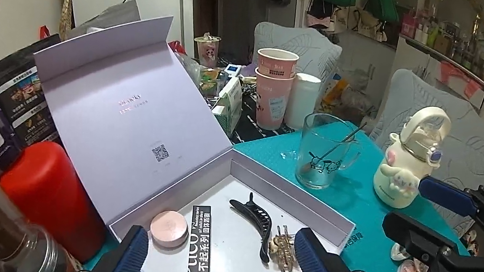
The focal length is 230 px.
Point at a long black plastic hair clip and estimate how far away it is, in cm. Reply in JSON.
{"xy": [256, 223], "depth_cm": 31.8}
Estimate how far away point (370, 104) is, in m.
1.653
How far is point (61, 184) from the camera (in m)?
0.214
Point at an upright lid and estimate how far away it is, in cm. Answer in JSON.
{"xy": [121, 99], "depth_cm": 29.8}
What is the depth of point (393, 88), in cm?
48.5
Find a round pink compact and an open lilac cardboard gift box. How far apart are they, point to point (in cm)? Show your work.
Round pink compact: pixel (169, 232), depth ≈ 29.0 cm
Open lilac cardboard gift box: pixel (319, 213), depth ≈ 29.5 cm
Offset across the image ≈ 20.2 cm
Depth offset = 29.5 − 29.0 = 0.5 cm
Total distance = √(offset across the image² + depth offset²) = √(20.2² + 0.5²) = 20.2 cm
